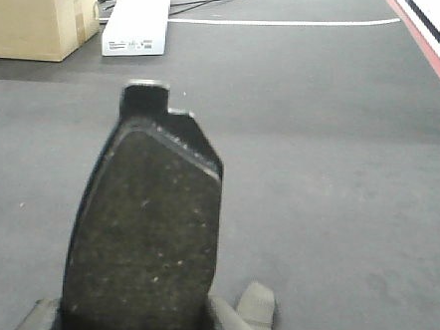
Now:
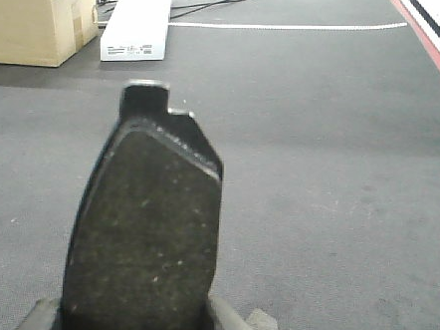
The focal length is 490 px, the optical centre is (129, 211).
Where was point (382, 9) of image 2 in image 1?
[376, 6]
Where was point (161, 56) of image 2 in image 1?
[161, 51]
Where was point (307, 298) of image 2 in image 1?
[301, 273]
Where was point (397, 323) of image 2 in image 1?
[386, 294]
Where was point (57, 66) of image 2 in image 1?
[60, 60]
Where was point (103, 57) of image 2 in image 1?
[104, 52]
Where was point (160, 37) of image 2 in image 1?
[160, 33]
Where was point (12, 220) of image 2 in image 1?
[21, 205]
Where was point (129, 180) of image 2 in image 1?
moved
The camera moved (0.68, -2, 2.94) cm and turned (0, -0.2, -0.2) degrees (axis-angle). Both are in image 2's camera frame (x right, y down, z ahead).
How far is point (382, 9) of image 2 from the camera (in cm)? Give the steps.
Same point in image 1: (376, 6)
Lens distortion: small
Corrected for the turn = (376, 6) rotated by (0, 0.2, 0.2) degrees = (379, 7)
Disparity in x = 379 − 382 = -3 px, too small to triangulate
Estimated depth ≈ 129.3 cm
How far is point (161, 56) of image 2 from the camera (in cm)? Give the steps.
Same point in image 1: (161, 51)
Lens distortion: small
Corrected for the turn = (161, 51) rotated by (0, 0.2, 0.2) degrees = (163, 51)
Disparity in y = 51 − 56 = -5 px, too small to triangulate
Estimated depth ≈ 106.6 cm
